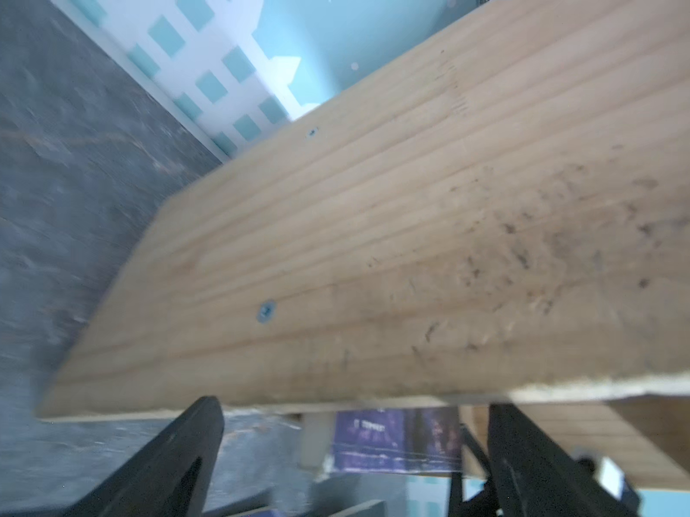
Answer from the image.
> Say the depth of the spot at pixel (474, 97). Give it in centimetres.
12.5 centimetres
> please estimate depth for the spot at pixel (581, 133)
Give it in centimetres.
8.6 centimetres
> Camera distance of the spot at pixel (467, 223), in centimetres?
9.2 centimetres
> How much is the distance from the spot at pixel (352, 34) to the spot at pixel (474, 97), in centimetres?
25.7 centimetres
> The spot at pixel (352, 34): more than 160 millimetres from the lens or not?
yep
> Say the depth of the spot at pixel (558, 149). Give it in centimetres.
8.8 centimetres
